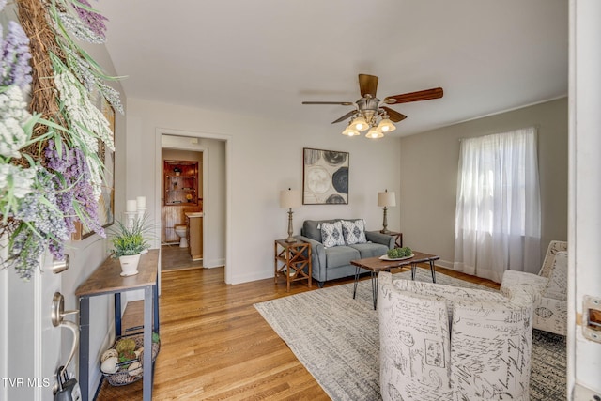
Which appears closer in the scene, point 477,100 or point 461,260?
point 477,100

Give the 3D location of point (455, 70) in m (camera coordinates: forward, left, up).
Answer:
(2.54, -1.59, 1.32)

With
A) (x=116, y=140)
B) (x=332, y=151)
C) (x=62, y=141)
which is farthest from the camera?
(x=332, y=151)

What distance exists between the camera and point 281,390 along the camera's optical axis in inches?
68.7

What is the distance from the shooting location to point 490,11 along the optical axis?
5.64 ft

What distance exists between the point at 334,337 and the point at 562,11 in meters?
3.05

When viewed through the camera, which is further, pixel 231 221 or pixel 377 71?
pixel 231 221

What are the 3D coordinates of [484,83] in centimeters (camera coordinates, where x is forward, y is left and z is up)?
(284, -209, 134)

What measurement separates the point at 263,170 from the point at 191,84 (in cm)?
164

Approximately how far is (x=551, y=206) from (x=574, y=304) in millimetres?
4071

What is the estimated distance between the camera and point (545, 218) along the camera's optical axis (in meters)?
3.43

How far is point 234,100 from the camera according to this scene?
3352mm

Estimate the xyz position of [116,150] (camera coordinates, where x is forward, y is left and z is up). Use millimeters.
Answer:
(2533, 1867, 506)

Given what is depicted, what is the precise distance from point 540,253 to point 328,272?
2954 millimetres

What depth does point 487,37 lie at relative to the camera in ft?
6.56

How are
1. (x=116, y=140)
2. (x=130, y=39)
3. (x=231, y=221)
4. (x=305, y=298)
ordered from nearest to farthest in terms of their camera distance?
(x=130, y=39) → (x=116, y=140) → (x=305, y=298) → (x=231, y=221)

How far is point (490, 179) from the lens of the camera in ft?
13.1

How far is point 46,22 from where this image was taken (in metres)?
0.48

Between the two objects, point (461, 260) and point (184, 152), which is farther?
point (184, 152)

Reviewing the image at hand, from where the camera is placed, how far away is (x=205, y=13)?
1734 mm

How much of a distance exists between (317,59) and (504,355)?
2477 millimetres

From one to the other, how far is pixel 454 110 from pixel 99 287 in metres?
4.59

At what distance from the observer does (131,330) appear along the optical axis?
7.77 ft
